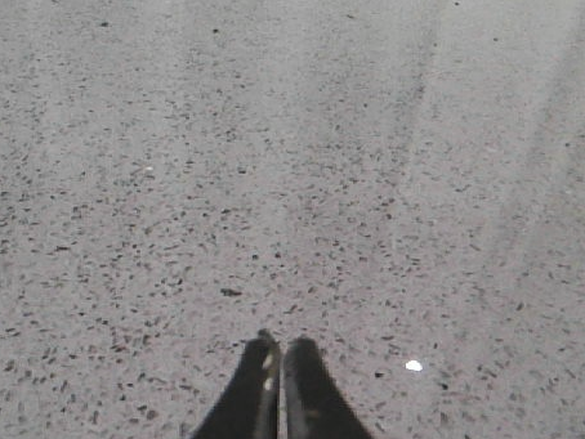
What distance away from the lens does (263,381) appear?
0.095 metres

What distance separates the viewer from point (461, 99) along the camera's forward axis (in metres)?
0.314

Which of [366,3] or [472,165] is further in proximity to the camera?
[366,3]

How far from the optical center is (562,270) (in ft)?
0.711

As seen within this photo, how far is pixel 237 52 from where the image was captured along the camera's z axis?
1.083 ft

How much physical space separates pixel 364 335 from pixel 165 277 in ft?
0.204

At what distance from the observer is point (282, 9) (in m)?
0.388

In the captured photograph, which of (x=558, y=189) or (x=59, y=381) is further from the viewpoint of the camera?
(x=558, y=189)

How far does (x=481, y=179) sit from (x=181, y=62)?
0.511ft

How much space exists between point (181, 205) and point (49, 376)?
3.12 inches

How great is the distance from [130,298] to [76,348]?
0.073ft

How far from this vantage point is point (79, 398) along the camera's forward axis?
15.5cm

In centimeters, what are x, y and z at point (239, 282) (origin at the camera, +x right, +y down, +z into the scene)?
(-1.6, 1.9, 19.4)

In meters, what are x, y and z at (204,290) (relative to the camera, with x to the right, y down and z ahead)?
(-0.027, 0.021, 0.189)

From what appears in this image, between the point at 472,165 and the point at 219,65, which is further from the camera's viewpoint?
the point at 219,65

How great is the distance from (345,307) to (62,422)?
84 mm

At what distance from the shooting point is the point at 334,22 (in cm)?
38.1

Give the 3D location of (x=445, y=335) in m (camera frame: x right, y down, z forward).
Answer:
(0.045, 0.034, 0.186)

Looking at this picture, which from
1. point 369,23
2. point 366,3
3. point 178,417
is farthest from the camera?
point 366,3

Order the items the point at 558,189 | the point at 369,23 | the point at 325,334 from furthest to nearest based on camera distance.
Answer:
1. the point at 369,23
2. the point at 558,189
3. the point at 325,334

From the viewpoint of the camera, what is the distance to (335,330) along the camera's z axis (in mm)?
183

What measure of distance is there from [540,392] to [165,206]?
0.131 m

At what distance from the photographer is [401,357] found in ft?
0.583
